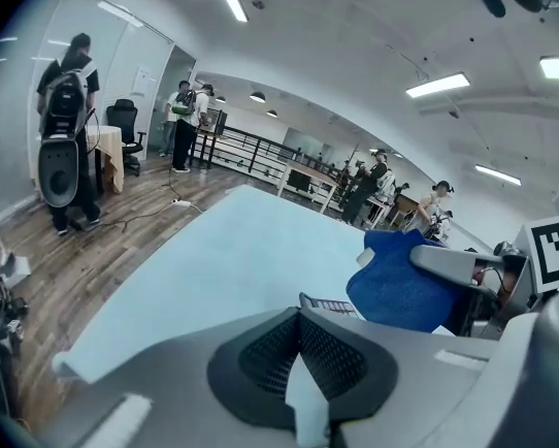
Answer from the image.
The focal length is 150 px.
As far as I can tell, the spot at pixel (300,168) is 2.8m from the camera.
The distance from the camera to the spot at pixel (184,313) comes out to 0.2m.
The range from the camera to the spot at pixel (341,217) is 3.5m.
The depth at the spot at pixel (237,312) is 0.2m.
